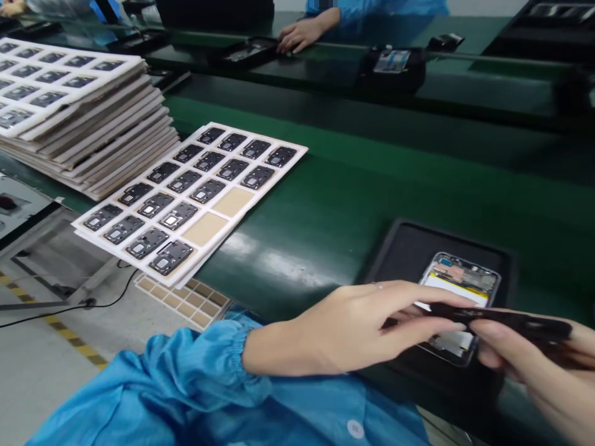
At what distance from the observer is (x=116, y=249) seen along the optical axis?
267 millimetres

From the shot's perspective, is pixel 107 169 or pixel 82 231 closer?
pixel 82 231

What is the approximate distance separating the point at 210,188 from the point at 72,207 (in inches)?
11.82

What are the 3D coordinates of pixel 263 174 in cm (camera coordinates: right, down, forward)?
(-6.6, -12.2, 37.6)

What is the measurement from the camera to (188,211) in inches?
12.62

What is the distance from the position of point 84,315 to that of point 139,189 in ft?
3.735

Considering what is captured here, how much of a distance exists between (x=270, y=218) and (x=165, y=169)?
0.260m

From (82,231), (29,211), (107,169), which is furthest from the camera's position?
(29,211)

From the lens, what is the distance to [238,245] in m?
0.315

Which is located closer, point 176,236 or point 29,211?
point 176,236

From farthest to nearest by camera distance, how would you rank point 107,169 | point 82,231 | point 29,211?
1. point 29,211
2. point 107,169
3. point 82,231

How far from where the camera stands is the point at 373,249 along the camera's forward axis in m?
0.351

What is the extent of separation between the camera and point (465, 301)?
191 millimetres

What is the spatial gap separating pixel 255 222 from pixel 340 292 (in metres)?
0.198

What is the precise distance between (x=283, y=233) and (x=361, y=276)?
14.0 cm

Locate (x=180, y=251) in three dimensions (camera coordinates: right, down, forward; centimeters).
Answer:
(-18.4, 6.0, 28.1)

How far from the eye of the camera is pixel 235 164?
1.266 ft

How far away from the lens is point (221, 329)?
219 millimetres

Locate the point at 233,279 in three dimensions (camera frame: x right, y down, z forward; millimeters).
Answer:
(-98, 115, 292)

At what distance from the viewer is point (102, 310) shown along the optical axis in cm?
78.8

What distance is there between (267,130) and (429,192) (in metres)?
0.383

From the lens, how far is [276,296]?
0.295 metres
